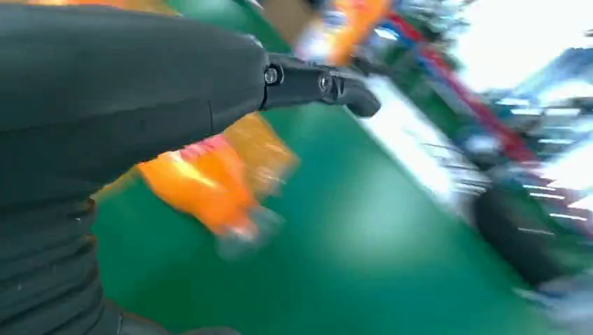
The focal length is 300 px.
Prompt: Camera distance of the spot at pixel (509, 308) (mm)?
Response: 532 millimeters

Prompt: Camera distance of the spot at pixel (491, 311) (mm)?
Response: 490 millimeters

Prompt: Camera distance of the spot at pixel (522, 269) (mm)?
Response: 671 millimeters

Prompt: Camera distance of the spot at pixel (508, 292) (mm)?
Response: 573 millimeters

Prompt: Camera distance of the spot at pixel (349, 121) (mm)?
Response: 656 millimeters

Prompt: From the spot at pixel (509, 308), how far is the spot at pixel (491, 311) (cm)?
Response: 7.6 centimeters

